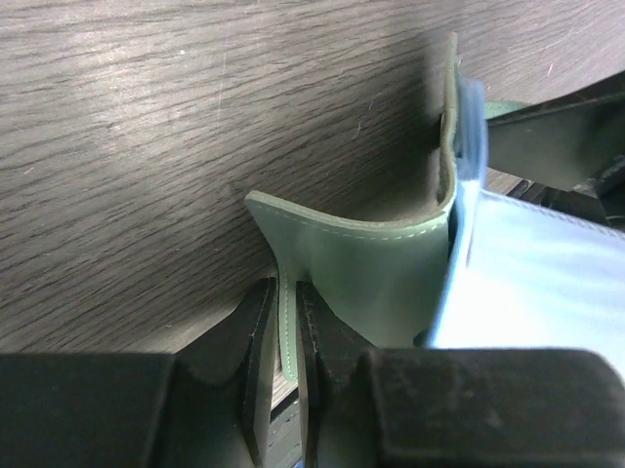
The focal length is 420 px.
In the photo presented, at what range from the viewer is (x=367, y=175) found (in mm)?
174

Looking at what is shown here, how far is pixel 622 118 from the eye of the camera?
0.513 feet

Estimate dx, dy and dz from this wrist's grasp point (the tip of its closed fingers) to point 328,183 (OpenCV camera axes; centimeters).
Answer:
(1.7, -3.7, 0.7)

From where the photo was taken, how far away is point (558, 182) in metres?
0.183

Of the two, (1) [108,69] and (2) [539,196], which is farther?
(2) [539,196]

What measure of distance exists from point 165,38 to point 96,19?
15 millimetres

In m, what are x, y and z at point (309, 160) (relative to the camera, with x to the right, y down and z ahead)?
(-0.001, -0.025, 0.142)

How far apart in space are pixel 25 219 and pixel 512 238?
118mm

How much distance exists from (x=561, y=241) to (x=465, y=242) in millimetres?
26

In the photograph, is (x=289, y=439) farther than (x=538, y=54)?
No

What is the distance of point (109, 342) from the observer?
0.108 m

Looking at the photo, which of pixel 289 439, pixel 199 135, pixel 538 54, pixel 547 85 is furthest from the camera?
pixel 547 85

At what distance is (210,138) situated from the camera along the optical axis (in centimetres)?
10.8

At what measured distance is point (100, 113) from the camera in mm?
84

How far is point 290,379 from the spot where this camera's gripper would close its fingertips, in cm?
5.7

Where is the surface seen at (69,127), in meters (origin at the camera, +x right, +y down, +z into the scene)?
(-0.048, -0.021, 0.081)

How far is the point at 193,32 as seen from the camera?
0.307ft

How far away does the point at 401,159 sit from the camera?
192 millimetres

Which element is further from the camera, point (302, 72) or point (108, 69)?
point (302, 72)

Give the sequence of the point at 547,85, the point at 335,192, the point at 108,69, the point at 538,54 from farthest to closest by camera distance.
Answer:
the point at 547,85
the point at 538,54
the point at 335,192
the point at 108,69

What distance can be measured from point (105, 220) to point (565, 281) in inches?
4.87

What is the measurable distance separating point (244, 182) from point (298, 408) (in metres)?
0.134

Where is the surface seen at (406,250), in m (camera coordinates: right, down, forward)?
(0.026, 0.005, 0.119)

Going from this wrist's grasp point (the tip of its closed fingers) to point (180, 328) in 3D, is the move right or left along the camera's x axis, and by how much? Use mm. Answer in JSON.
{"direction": "left", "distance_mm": 29}

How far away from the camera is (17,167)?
7.6cm

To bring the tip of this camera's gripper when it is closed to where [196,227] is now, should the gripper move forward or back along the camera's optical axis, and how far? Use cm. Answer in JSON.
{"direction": "back", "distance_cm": 3.4}

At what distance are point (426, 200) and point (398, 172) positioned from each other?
42 mm
